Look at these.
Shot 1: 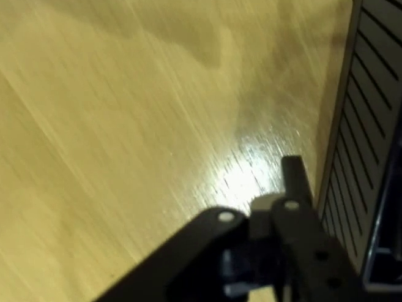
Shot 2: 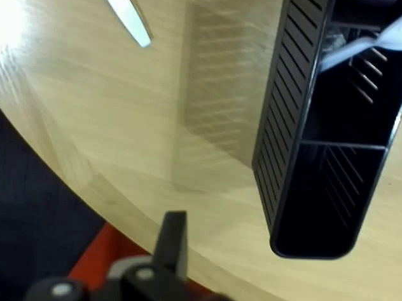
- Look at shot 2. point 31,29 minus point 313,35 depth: 3.3in
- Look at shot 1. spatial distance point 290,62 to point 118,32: 3.5in
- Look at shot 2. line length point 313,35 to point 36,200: 35.7in
